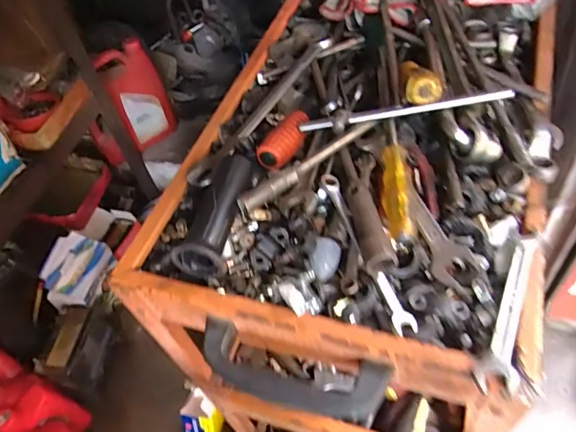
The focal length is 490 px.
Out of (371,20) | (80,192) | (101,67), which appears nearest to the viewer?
(371,20)

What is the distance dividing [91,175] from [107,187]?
0.161 meters

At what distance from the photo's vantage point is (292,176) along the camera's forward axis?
1.425 ft

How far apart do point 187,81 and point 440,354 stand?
5.155 feet

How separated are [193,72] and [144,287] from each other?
1.671m

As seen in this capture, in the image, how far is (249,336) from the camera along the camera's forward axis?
42.8 cm

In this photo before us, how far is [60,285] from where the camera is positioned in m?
1.151

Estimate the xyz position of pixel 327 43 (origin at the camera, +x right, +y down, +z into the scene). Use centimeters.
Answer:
(4.9, -21.0, 59.2)

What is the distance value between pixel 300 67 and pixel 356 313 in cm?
31.6

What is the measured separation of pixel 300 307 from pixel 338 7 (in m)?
0.413

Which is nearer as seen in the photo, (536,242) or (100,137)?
(536,242)

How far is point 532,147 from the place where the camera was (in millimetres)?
457

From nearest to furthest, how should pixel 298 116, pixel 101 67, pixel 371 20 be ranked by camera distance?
pixel 298 116, pixel 371 20, pixel 101 67

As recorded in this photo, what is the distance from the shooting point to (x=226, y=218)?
0.427m

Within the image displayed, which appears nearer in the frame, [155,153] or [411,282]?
[411,282]

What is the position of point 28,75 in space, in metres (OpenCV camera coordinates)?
(-0.559, -0.303, 1.049)

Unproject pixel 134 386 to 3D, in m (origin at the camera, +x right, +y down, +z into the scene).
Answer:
(-0.394, 0.440, 1.249)

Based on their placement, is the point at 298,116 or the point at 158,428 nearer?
the point at 298,116

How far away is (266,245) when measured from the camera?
0.433 m

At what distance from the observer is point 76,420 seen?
3.583 ft

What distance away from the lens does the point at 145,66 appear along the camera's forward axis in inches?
56.01

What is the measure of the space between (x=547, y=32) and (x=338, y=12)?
0.256m

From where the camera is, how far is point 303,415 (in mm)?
640
